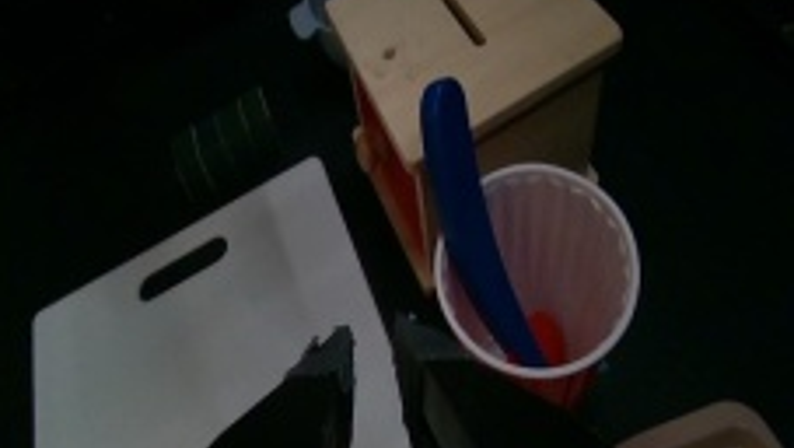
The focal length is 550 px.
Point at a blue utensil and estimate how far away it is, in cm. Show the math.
Position in the image: (459, 169)
Opposite edges: (446, 237), (493, 222)
Size in the image = sqrt((493 - 446)^2 + (237 - 222)^2) = 49 px
Real size: about 2.4 cm
Distance = focal length * real size / size in the image = 550 * 2.4 / 49 = 26.9 cm
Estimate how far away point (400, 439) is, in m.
0.36
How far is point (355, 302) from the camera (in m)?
0.42
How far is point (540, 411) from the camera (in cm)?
9.4
